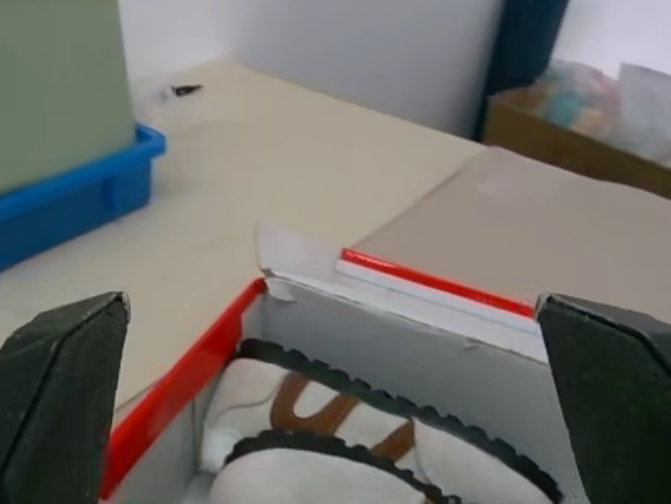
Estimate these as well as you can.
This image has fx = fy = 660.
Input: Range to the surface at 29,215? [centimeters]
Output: 43.8 centimeters
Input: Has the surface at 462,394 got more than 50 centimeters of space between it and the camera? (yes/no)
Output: No
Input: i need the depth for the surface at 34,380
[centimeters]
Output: 6.8 centimeters
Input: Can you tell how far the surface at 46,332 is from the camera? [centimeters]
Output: 7.7 centimeters
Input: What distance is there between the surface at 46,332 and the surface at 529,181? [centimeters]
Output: 64.7 centimeters
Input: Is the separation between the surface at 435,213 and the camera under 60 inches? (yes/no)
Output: Yes
